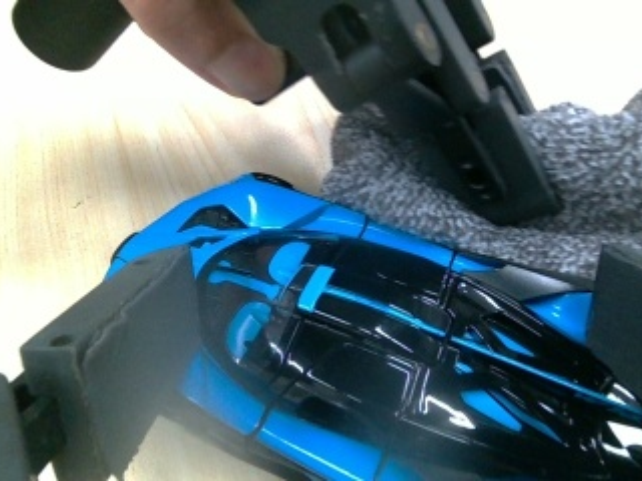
**Question:** Roughly how far is the point at (450, 309) from the point at (281, 123) in the actual scene? Tell me briefly.
**Answer:** ~11.3 centimetres

**Question:** Which object lies further away from the lens, the point at (384, 401) or the point at (281, 123)? Answer in a sentence.
**Answer:** The point at (281, 123) is deeper.

**Question:** I want to know how far the point at (528, 159) is from the camera. Answer in a sentence.
**Answer:** It's roughly 9.8 centimetres from the lens.

